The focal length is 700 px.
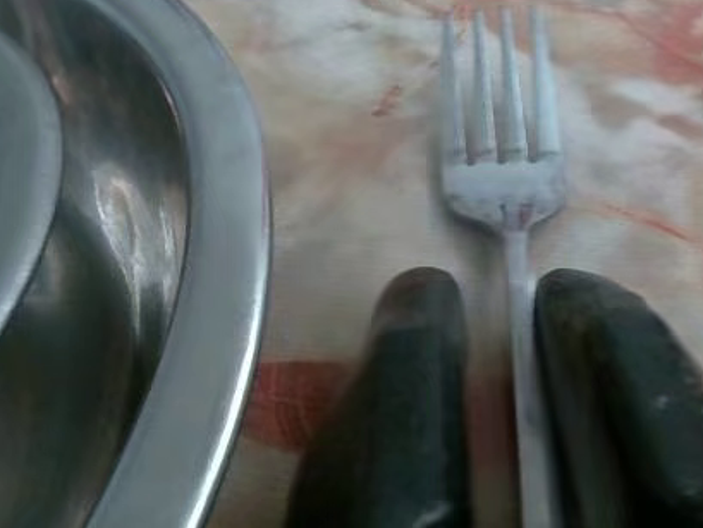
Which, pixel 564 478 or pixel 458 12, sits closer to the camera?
pixel 564 478

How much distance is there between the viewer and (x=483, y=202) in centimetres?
12.4

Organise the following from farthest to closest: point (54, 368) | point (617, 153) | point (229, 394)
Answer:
1. point (617, 153)
2. point (54, 368)
3. point (229, 394)

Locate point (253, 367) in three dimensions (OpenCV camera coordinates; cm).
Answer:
(-0.9, 1.0, 6.7)

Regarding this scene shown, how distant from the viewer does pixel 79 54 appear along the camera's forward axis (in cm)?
11.6

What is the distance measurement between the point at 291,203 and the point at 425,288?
46 millimetres

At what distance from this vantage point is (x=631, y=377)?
0.228 feet

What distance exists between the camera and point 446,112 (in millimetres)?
146

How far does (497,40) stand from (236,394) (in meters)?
0.13

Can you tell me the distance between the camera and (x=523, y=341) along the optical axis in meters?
0.11

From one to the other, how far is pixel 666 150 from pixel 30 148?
0.364ft

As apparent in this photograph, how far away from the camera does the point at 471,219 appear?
0.404 ft

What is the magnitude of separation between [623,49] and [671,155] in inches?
1.58

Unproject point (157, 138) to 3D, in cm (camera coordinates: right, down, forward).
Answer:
(-2.8, -1.8, 10.3)

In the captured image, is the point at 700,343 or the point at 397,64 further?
the point at 397,64

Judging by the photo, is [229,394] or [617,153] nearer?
[229,394]

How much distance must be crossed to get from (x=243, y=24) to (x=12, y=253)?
0.406ft

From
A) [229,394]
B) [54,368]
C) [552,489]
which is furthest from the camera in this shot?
[54,368]

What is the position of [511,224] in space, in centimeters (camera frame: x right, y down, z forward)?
(2.8, -0.7, 11.9)

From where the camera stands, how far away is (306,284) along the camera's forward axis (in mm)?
119

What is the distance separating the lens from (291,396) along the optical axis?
0.10m

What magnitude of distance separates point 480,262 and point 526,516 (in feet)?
0.15

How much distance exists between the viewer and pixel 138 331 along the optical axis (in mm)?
114
